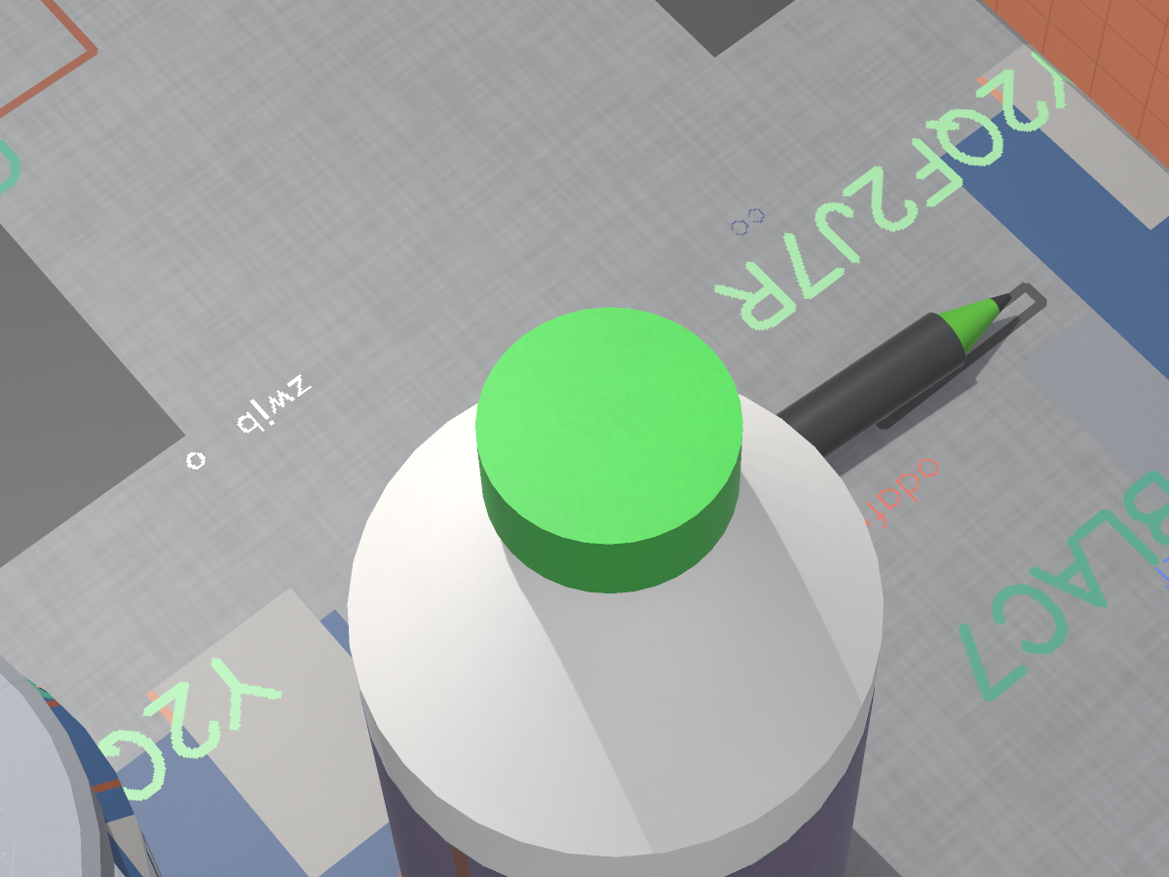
From the lens, the bottle seen at x=617, y=624 is about 34.8 cm away.
Weighing the spot at pixel x=677, y=428 against the spot at pixel x=59, y=293 for camera distance, the nearer is the spot at pixel x=677, y=428.
The camera's distance to the spot at pixel x=1112, y=233 comes out to 53.1 cm.
Compared with the spot at pixel x=505, y=754, the spot at pixel x=885, y=546 is farther from the lens by 14.4 cm.
Along the camera's viewing axis, the spot at pixel x=644, y=103 is 54.6 cm out.
